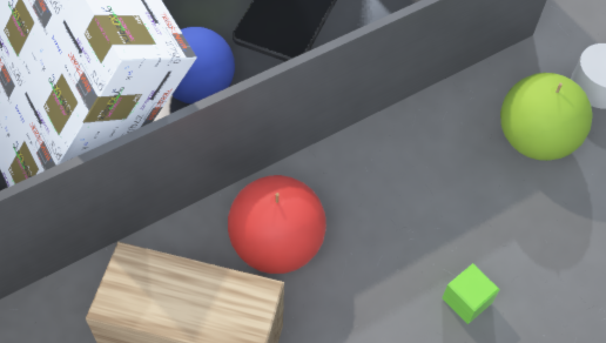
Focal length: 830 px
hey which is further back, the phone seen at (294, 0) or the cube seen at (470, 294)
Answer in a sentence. I'd go with the phone.
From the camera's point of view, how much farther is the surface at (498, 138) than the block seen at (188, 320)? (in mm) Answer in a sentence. It's 183 millimetres farther away.
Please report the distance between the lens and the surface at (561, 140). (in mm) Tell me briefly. Estimated at 672 millimetres.
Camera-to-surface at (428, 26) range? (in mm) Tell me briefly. 675 millimetres, roughly.
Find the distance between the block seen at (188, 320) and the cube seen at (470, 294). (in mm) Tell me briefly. Around 212 millimetres.
